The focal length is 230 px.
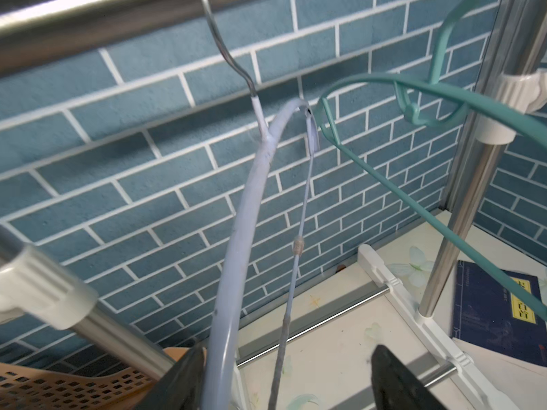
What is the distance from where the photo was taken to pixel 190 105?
0.28 metres

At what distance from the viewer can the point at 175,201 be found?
32.4 cm

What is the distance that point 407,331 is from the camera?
42.0cm

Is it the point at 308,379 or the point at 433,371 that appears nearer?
the point at 433,371

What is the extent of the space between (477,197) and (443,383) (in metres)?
0.32

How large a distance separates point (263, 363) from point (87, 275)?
1.086 ft

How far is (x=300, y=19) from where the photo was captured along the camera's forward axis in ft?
0.94

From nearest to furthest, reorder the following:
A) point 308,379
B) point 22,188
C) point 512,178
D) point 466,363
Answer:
point 22,188 → point 466,363 → point 308,379 → point 512,178

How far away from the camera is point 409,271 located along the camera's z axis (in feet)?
1.67

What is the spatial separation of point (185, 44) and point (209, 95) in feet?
0.16

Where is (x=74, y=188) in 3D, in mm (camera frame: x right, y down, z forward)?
(-218, -16, 267)

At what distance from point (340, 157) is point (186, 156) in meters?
0.27

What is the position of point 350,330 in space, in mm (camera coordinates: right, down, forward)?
(156, 241, 445)

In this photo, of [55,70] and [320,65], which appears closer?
[55,70]

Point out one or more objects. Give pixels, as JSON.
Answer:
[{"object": "pale hanger", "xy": [247, 212]}]

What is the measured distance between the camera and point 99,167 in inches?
10.59

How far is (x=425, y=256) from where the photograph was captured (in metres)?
0.53

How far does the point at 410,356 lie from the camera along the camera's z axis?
1.270 ft
